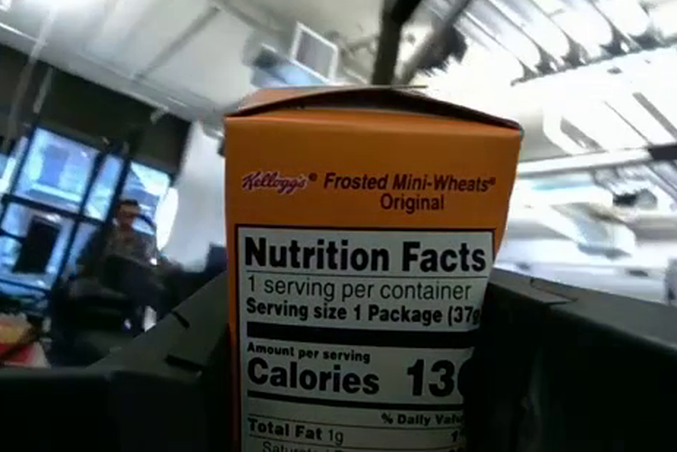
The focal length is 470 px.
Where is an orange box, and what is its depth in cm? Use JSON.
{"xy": [370, 168], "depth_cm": 6.5}
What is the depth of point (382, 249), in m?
0.07
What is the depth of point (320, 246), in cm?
6.7
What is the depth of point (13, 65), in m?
3.81
